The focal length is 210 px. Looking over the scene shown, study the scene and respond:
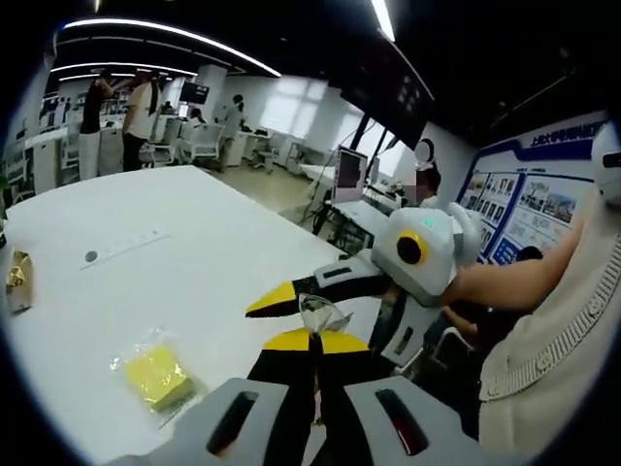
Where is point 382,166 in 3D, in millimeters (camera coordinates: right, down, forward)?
(1500, -1466, 4178)

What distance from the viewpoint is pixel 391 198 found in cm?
157.0

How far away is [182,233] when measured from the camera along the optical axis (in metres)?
0.498

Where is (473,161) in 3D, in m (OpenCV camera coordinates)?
(3.366, -1.511, 3.168)

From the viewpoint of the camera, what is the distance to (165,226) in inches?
19.21

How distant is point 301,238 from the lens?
28.87 inches

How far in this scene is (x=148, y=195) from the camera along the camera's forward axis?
22.75 inches

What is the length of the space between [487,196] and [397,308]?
3247mm

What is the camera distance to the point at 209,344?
11.07 inches

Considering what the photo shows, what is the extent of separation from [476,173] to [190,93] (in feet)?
17.397

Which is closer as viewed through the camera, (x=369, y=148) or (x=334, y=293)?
(x=334, y=293)

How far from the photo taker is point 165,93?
3.684 meters

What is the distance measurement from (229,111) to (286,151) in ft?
6.635

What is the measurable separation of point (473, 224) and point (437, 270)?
52 millimetres

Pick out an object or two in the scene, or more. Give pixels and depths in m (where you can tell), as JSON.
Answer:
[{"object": "table", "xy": [194, 262], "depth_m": 0.430}, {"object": "clear bag", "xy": [316, 313]}]

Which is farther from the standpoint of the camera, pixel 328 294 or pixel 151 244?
pixel 151 244

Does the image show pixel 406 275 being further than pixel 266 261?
No

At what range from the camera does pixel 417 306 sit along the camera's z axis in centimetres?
15.0
